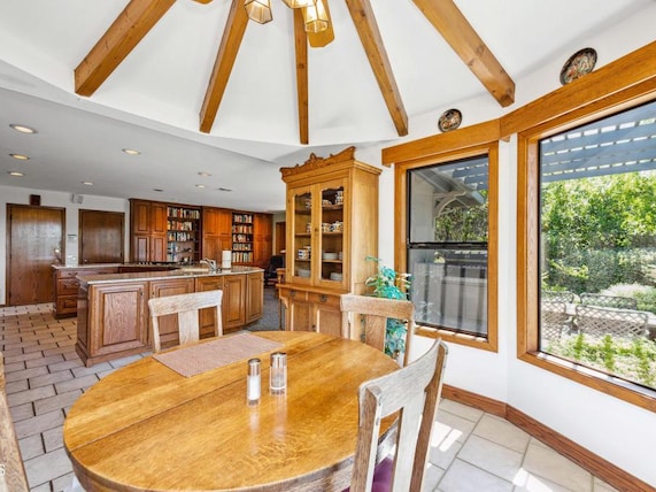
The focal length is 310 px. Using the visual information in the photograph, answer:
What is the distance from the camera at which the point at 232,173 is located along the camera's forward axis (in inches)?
183

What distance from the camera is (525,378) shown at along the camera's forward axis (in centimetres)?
227

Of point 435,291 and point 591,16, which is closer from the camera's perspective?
point 591,16

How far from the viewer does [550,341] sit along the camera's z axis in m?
2.25

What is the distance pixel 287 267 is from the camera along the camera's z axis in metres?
3.51

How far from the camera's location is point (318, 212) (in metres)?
3.16

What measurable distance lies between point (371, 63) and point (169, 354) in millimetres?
2322

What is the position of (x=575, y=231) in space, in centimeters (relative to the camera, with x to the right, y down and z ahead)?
(170, -10, 217)

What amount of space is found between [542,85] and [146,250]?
7.58 m

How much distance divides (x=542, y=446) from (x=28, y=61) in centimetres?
405

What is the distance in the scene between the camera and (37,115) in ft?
8.67

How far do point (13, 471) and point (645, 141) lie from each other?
295 cm

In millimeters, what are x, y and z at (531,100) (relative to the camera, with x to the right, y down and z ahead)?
(1426, -1020, 2212)

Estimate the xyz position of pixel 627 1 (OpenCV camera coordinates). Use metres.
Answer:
(1.55, -1.26, 1.64)

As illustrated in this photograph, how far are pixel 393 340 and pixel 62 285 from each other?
5.61 m

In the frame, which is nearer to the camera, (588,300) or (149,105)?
(588,300)

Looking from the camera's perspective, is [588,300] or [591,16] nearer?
[591,16]

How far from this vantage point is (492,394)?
2461mm

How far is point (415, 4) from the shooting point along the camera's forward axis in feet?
5.97

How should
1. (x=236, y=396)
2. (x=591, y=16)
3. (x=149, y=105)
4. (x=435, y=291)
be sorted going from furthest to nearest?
(x=435, y=291) → (x=149, y=105) → (x=591, y=16) → (x=236, y=396)

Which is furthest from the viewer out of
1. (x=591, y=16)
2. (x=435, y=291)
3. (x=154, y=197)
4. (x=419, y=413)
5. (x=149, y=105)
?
(x=154, y=197)

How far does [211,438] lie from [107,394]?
0.50m

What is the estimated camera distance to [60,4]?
172 cm
